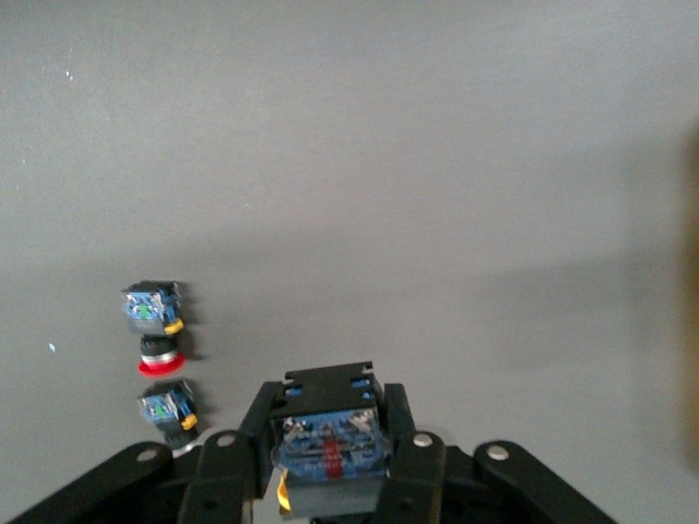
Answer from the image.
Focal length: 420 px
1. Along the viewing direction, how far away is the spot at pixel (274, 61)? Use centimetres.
Approximately 30.1 cm.
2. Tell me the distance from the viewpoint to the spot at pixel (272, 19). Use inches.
Maybe 11.5 in.
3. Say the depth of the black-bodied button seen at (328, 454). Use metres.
Around 0.127 m.
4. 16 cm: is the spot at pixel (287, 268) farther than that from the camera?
yes
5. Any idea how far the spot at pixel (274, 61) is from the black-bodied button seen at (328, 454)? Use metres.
Roughly 0.272 m.
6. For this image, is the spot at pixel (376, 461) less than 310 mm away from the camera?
yes
